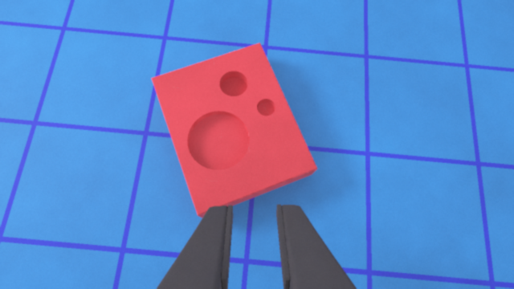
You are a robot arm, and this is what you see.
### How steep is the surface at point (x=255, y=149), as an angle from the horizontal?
~0°

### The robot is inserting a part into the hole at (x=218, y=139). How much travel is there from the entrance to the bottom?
~4 mm

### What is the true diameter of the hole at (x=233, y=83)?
~14 mm

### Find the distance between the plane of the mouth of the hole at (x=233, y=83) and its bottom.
~7 mm

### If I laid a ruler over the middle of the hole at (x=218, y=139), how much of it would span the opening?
~30 mm

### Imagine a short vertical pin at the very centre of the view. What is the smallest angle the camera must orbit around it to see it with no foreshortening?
~73°

